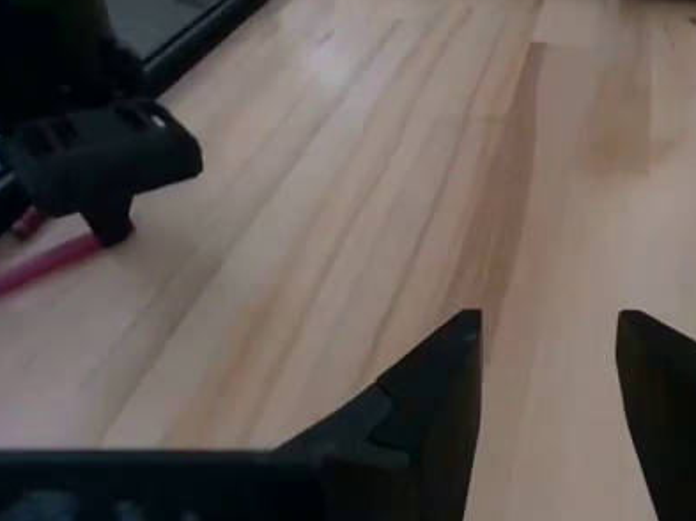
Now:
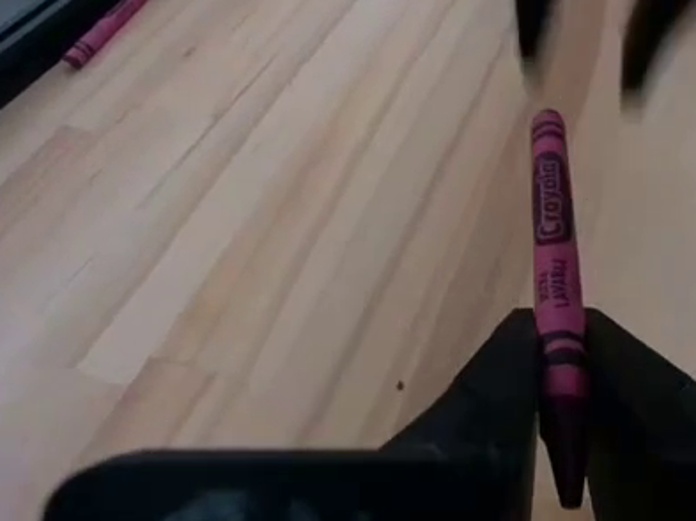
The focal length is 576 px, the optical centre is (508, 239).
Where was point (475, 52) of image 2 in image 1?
[412, 199]
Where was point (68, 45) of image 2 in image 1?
[11, 207]
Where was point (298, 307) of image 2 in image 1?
hidden
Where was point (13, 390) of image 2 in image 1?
out of view
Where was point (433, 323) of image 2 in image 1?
hidden
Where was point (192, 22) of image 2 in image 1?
hidden
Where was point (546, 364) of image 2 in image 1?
on the gripper
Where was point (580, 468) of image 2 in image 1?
on the gripper
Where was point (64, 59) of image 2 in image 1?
[7, 223]
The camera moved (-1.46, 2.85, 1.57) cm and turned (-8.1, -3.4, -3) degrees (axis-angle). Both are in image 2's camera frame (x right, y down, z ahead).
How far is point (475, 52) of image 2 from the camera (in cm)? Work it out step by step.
In image 1: (412, 199)
Lens distortion: small
Corrected for the turn = (412, 199) rotated by (8.1, 3.4, 3) degrees = (450, 112)
Disparity in y = 112 - 52 = 60 px
Pixels from centre = 112 - 239 = -127 px
Depth = (focal length × move down - pixels from centre × move ahead) / disparity = (576 × 2.85 - (-127) × 1.57) / 60 = (1641.6 - (-199.39)) / 60 = 1840.99 / 60 = 30.7 cm
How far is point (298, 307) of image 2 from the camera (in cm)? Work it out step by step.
In image 1: hidden, so can't triangulate
Estimated depth ≈ 20.8 cm
